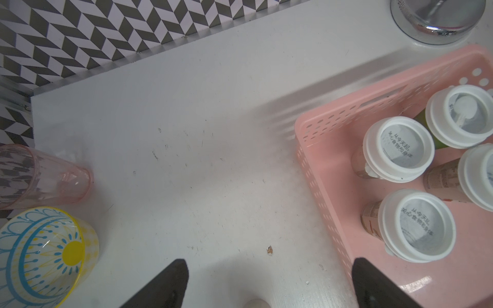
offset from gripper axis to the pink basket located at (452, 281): right by 26 cm; down by 15 cm
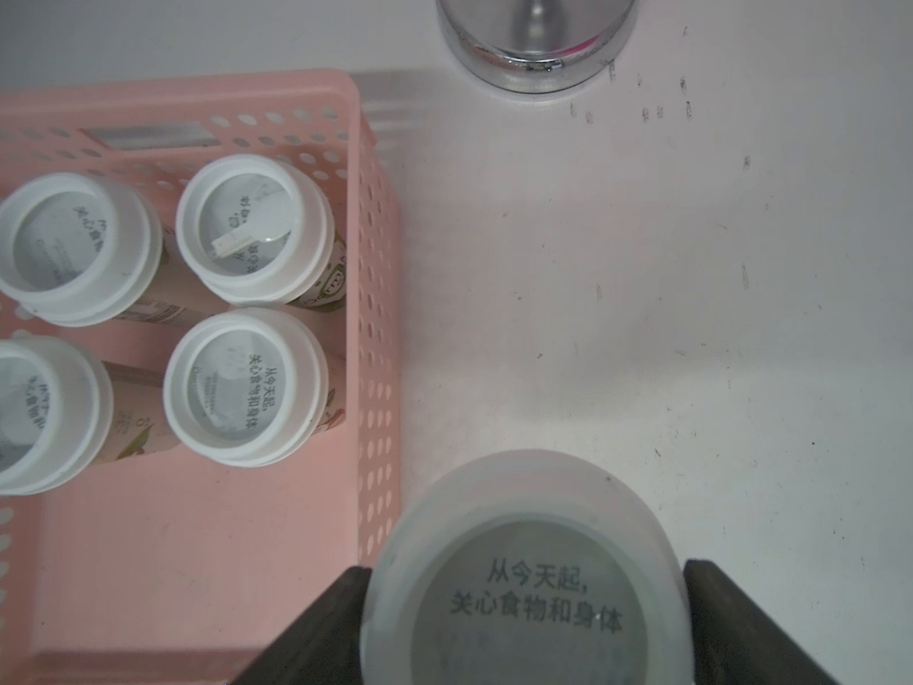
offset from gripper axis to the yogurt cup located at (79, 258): left by 22 cm; up by 4 cm
